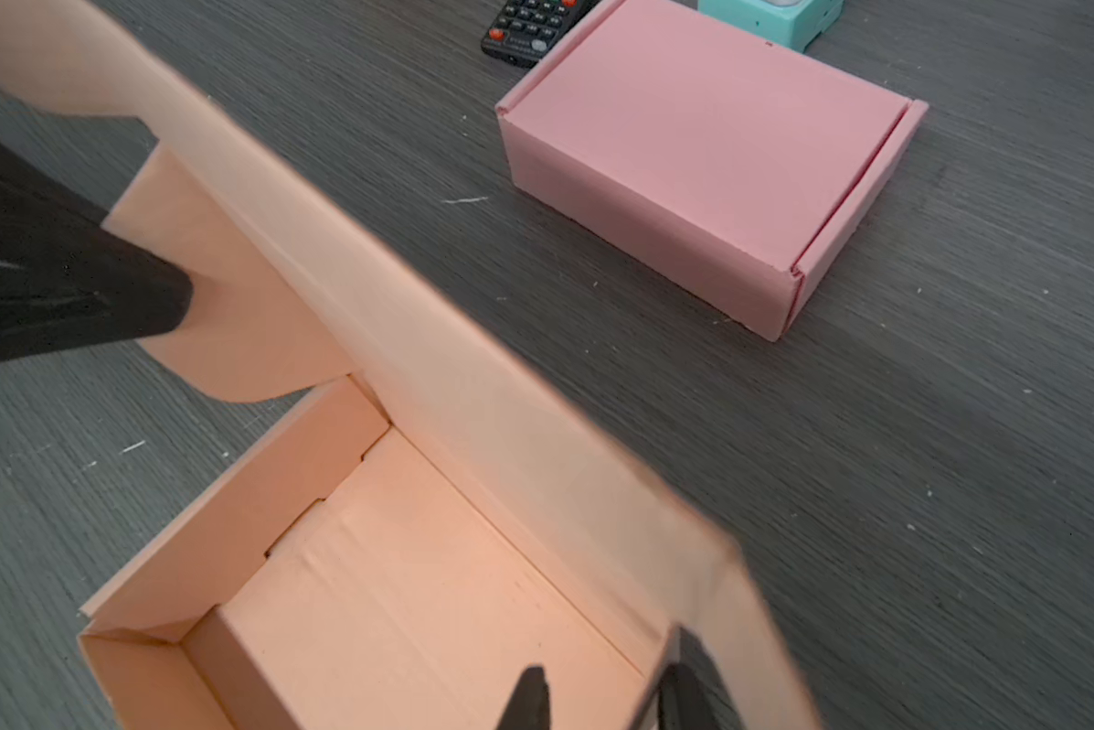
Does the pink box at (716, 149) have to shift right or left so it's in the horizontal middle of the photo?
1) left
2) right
1) left
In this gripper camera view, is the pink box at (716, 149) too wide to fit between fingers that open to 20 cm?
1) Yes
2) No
2) No
